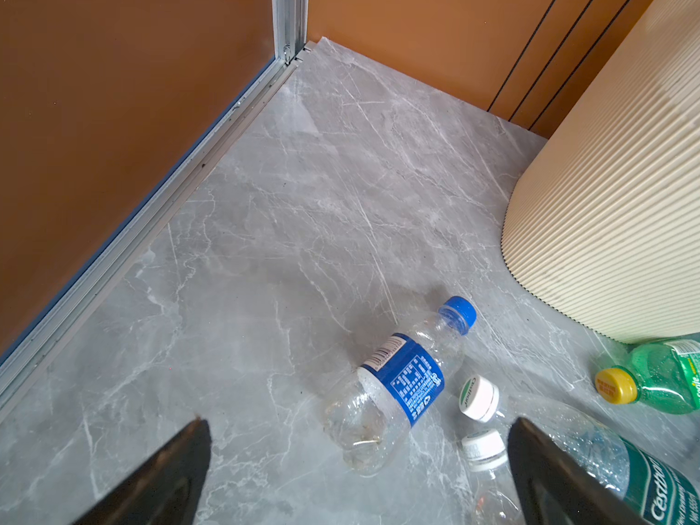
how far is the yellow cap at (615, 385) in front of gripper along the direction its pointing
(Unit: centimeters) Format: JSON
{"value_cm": 14.7}
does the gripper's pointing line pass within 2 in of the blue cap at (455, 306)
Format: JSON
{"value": false}
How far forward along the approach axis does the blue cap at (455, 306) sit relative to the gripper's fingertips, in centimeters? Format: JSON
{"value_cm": 17.0}
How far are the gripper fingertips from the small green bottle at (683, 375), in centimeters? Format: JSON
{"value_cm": 35.7}
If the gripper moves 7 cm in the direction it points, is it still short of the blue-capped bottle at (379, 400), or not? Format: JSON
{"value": true}
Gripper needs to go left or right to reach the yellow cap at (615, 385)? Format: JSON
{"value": "right"}
